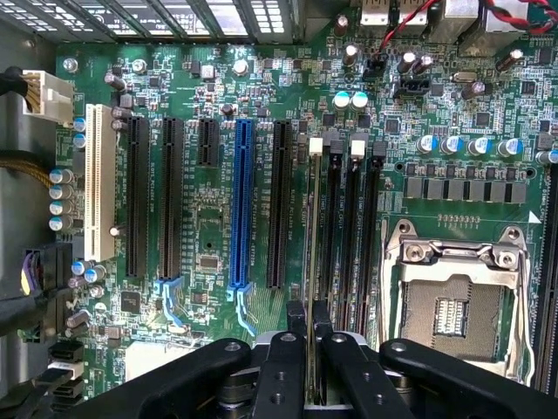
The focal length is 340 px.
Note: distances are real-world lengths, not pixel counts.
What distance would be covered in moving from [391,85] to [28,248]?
0.721 feet

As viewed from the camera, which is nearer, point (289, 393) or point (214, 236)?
point (289, 393)

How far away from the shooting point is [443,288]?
7.15 inches

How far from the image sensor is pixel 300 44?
0.186 metres

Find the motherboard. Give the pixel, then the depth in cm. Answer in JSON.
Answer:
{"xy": [210, 236], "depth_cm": 19.6}

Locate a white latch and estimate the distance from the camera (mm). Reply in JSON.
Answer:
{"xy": [316, 145], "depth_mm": 168}

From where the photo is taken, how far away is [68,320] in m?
0.196

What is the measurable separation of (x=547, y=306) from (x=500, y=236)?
4.3cm

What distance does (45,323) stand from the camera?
0.186 metres

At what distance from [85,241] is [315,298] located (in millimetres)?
130

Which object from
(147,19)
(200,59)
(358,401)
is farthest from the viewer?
(200,59)

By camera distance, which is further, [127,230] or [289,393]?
[127,230]

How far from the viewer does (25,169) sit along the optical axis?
0.607 ft

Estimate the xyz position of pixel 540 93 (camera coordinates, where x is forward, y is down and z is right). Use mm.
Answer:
(173, -61, 134)

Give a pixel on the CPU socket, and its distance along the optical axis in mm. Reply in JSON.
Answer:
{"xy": [453, 305], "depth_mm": 182}

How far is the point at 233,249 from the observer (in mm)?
186

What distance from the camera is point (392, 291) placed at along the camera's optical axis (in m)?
0.184

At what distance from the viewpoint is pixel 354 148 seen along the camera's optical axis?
166 millimetres

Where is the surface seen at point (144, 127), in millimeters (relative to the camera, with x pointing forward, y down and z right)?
(189, -48, -74)

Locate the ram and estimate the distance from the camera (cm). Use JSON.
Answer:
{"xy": [313, 227], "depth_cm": 18.3}

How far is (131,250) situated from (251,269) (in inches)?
2.70
